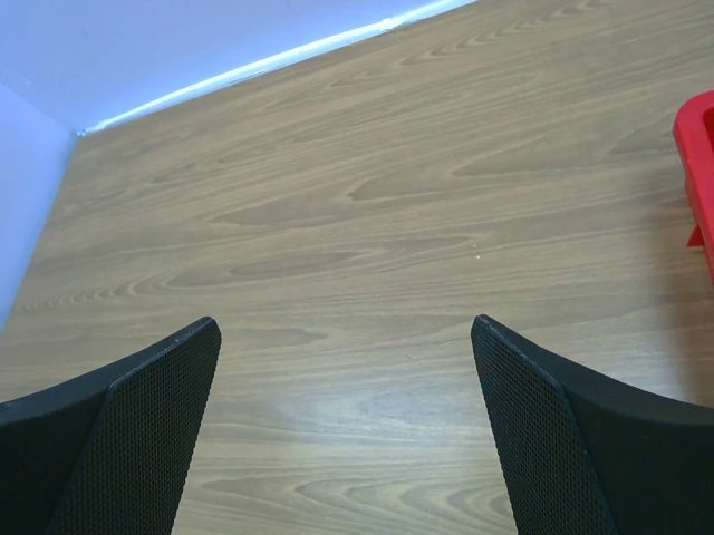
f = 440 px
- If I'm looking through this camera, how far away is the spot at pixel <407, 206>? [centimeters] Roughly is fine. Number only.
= 42
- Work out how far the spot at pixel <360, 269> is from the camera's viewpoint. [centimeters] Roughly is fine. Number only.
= 42
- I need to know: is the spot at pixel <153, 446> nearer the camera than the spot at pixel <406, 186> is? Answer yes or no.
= yes
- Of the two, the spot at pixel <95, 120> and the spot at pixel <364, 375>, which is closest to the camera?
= spot at pixel <364, 375>
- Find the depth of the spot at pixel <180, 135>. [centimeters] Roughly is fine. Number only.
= 64
